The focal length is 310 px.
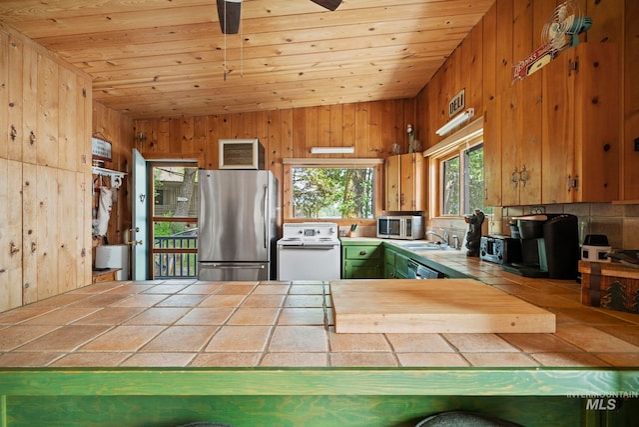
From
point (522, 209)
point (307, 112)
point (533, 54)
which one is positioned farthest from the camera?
point (307, 112)

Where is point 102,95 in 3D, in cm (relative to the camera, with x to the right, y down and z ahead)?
(-225, -122, 317)

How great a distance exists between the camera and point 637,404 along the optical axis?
76cm

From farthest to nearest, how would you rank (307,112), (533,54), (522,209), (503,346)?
(307,112) → (522,209) → (533,54) → (503,346)

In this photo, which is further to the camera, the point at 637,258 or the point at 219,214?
the point at 219,214

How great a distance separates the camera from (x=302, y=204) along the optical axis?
13.7ft

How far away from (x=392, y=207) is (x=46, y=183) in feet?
10.7

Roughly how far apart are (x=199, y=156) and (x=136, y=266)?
154cm

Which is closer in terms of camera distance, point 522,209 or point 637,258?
point 637,258

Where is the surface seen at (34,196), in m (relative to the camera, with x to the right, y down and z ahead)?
(-1.90, -0.11, 2.04)

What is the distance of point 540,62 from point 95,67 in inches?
126

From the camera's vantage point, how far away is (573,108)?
132cm

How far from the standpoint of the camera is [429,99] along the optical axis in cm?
362

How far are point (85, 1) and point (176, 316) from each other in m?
2.09

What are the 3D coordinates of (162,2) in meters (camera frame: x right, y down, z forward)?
(-0.99, -1.32, 1.91)

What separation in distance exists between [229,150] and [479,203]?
2.66 meters

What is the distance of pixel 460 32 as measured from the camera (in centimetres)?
273

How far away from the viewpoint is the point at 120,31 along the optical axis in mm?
2137

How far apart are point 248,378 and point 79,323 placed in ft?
1.86

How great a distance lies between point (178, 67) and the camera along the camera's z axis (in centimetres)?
271

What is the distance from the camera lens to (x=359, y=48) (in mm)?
2723

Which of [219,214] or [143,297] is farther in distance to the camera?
[219,214]

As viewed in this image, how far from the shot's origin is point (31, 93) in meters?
2.04
